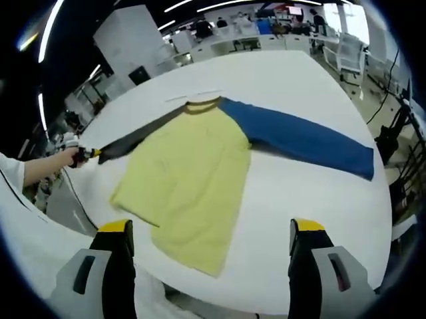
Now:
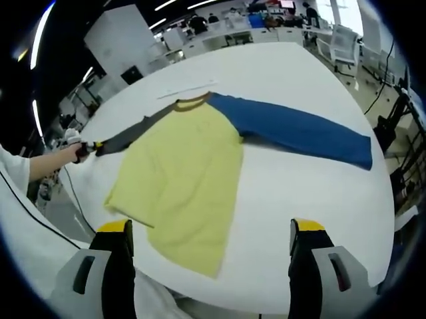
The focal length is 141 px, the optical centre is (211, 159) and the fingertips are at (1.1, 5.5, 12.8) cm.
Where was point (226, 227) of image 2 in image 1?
[230, 229]
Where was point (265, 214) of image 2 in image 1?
[269, 218]
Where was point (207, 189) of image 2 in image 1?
[213, 191]
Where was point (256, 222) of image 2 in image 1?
[259, 225]
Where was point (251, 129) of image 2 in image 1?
[260, 136]
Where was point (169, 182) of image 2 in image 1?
[175, 183]
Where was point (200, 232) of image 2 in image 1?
[204, 232]
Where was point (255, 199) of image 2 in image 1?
[260, 203]
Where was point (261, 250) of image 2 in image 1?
[263, 252]
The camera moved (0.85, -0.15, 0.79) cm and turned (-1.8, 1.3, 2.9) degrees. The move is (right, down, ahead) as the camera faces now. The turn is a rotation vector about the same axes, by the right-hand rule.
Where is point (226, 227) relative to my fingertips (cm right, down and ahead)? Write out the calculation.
Match in image 1: (230, 229)
Lens distortion: small
Corrected for the turn = (230, 229) rotated by (1.8, -1.3, -2.9) degrees = (230, 222)
Shift in y = 222 − 227 = -5 px, too small to triangulate
Estimated depth ≈ 19.0 cm
Right of the camera ≈ 2.3 cm
Down from the camera ≈ 10.1 cm
Offset = (right, down, depth) − fingertips = (2.3, 10.1, 19.0) − (1.1, 5.5, 12.8) = (1.2, 4.6, 6.2) cm
Between the fingers? no
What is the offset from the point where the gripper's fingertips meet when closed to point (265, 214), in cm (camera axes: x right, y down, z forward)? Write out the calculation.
Match in image 1: (269, 218)
Lens distortion: too large to triangulate
Estimated depth ≈ 18.2 cm
Right of the camera ≈ 7.9 cm
Down from the camera ≈ 7.9 cm
Offset = (right, down, depth) − fingertips = (7.9, 7.9, 18.2) − (1.1, 5.5, 12.8) = (6.8, 2.4, 5.4) cm
Between the fingers? no
